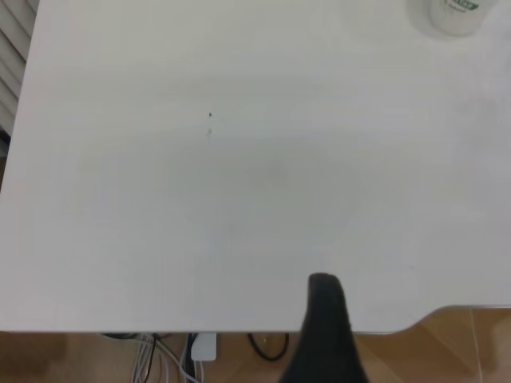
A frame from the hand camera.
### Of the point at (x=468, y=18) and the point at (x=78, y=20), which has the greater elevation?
the point at (x=468, y=18)

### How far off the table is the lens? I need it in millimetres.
478 mm

